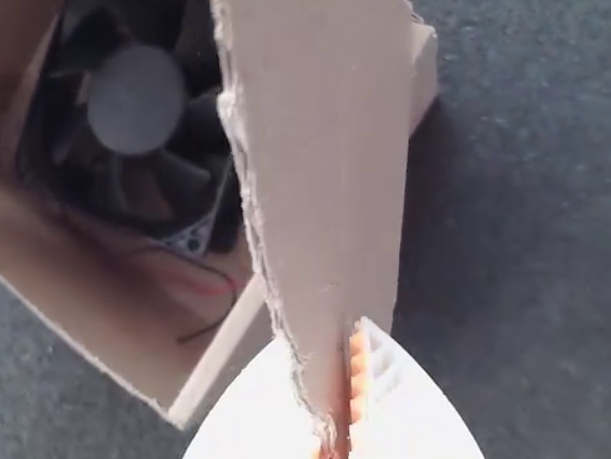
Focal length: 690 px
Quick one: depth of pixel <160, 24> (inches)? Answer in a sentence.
Pixel <160, 24> has a depth from the camera of 9.9 in.

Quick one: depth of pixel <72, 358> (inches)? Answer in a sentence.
Pixel <72, 358> has a depth from the camera of 11.3 in.

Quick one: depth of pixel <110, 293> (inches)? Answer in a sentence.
Pixel <110, 293> has a depth from the camera of 9.5 in.

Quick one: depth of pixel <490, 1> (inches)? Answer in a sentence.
Pixel <490, 1> has a depth from the camera of 9.8 in.

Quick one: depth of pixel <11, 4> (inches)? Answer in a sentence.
Pixel <11, 4> has a depth from the camera of 10.0 in.

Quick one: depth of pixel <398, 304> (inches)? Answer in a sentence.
Pixel <398, 304> has a depth from the camera of 10.1 in.

